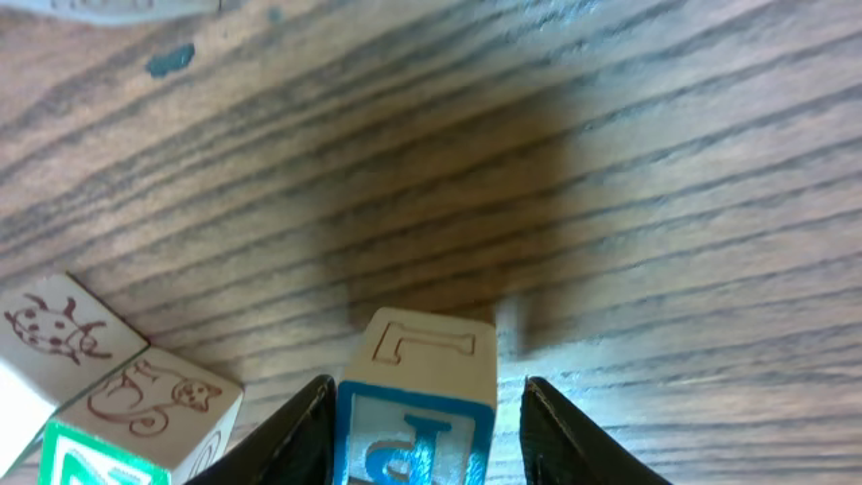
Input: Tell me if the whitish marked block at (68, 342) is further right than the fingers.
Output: No.
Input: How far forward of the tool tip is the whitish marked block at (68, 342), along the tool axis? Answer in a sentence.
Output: Depth-wise, along the approach, the whitish marked block at (68, 342) lies in front of the fingers by 1.3 cm.
